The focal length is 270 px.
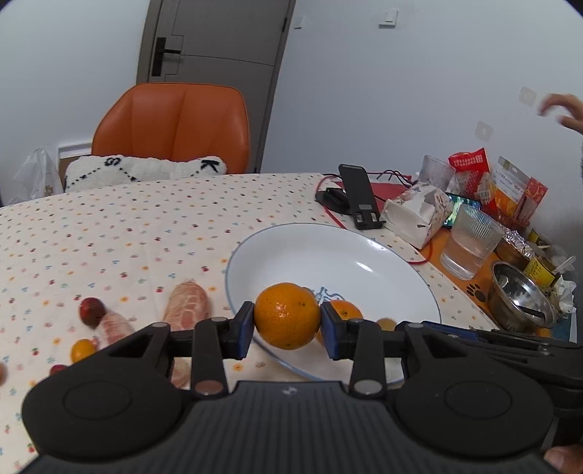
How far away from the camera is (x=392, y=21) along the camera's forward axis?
2.538ft

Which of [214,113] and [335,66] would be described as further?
[335,66]

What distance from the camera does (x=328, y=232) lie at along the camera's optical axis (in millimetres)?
323

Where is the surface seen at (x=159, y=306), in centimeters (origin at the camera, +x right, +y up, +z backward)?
(-11.9, -5.7, -22.5)

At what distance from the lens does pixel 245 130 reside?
2.174 ft

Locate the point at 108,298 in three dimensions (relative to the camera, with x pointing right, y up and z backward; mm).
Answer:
(-172, -53, -213)

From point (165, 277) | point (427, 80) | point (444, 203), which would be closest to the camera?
point (165, 277)

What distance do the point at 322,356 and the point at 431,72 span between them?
3.342ft

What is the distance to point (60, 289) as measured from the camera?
20.0cm

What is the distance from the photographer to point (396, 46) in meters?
0.82

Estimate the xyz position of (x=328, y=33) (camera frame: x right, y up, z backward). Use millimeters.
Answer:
(207, 1113, -1113)

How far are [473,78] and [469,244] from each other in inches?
27.20

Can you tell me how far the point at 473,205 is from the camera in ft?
1.80

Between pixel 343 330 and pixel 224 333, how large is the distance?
0.05m

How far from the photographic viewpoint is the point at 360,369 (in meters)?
0.07

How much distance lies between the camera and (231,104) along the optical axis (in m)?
0.67

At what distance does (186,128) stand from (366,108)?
770 mm

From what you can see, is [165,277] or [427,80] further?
[427,80]

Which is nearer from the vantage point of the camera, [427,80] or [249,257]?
[249,257]

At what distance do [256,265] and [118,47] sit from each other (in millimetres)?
1592

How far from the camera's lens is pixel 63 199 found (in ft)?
1.07

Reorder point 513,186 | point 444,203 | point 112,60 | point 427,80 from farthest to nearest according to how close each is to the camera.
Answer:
point 112,60
point 427,80
point 513,186
point 444,203

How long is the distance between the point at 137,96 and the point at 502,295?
96.3cm
